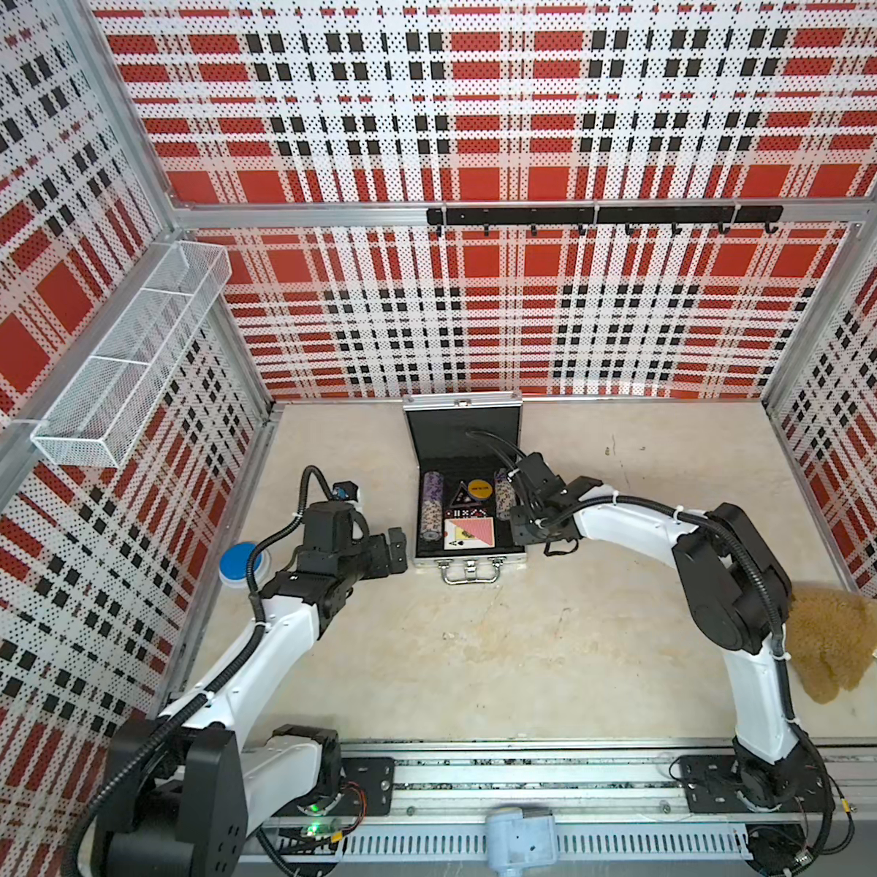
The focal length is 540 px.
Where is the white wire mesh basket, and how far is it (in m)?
(99, 419), 0.693 m
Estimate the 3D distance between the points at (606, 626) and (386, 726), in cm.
38.3
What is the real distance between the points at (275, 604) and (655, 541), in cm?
42.0
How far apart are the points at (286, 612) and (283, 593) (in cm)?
3.4
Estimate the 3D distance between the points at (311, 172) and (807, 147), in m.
0.79
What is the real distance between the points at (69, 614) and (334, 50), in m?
0.84
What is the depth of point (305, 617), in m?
0.57
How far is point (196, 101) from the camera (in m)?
0.79
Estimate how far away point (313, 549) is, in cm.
66.5
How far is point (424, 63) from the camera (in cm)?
75.4
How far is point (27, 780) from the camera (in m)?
0.64
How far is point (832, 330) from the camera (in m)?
1.06
